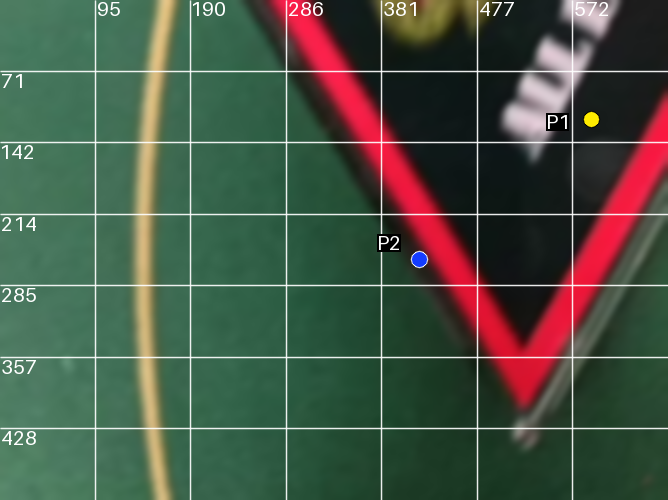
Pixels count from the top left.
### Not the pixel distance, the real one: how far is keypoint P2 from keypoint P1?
The actual distance between keypoint P2 and keypoint P1 is close to 2.0 cm.

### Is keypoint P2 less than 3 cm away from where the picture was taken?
no

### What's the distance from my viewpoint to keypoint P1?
Keypoint P1 appears at a camera distance of 7.5 cm.

